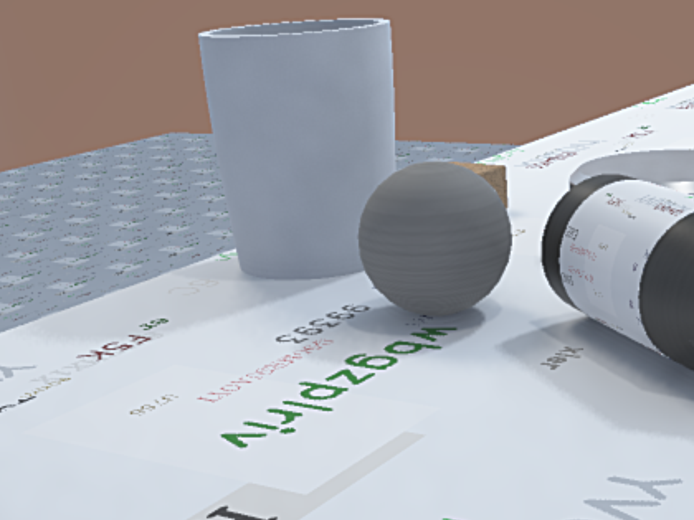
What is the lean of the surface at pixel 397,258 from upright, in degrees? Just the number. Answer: 1
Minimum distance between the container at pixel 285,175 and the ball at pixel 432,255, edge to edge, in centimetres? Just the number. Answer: 4
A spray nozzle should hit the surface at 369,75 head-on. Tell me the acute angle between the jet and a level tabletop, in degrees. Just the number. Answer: 2
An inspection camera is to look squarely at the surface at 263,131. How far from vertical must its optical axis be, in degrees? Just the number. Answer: 87
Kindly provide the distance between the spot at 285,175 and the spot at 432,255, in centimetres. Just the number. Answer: 11
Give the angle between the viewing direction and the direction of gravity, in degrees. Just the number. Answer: 76
